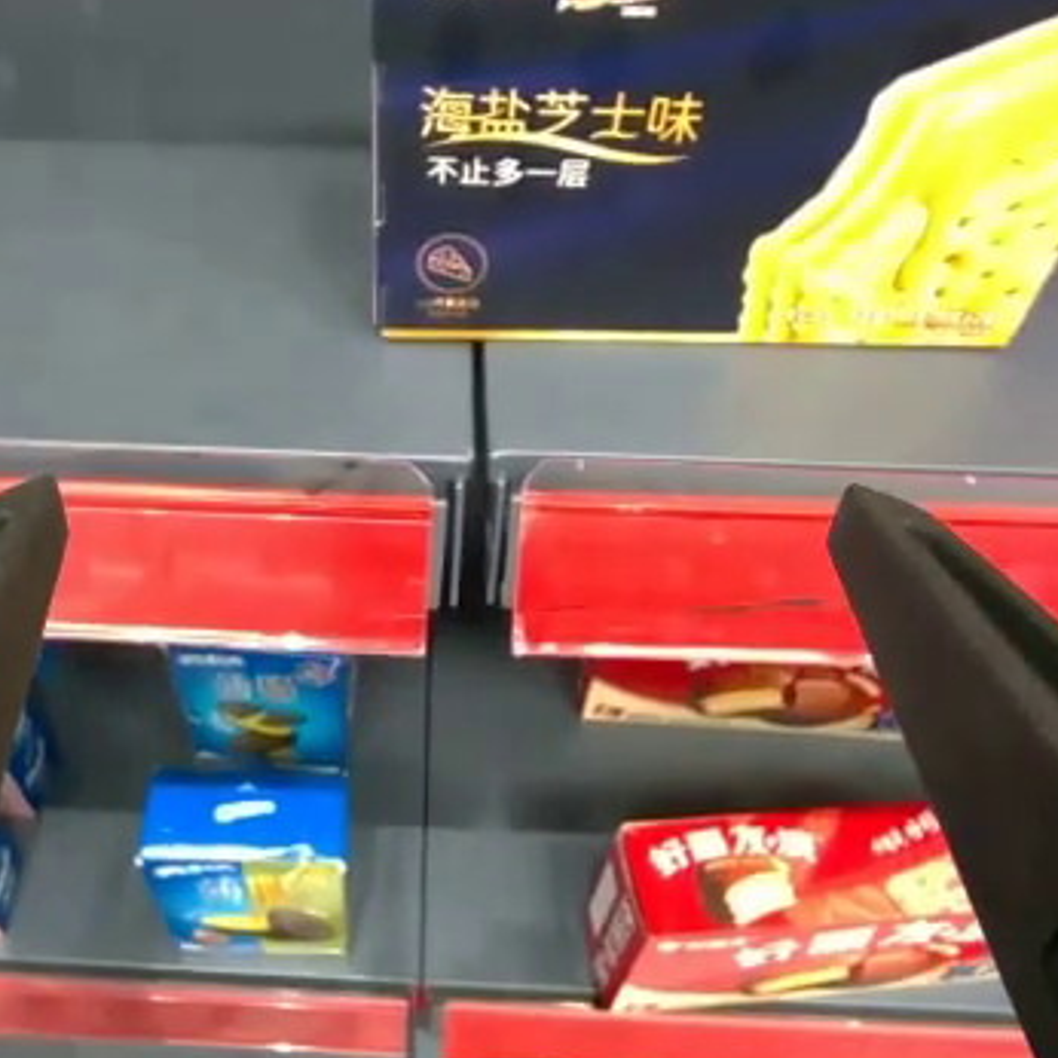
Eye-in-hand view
required jaw opening for the dark blue cracker box at (243, 854) ... 96 millimetres
the red edge strip at (499, 1035) distance from viewpoint ... 535 millimetres
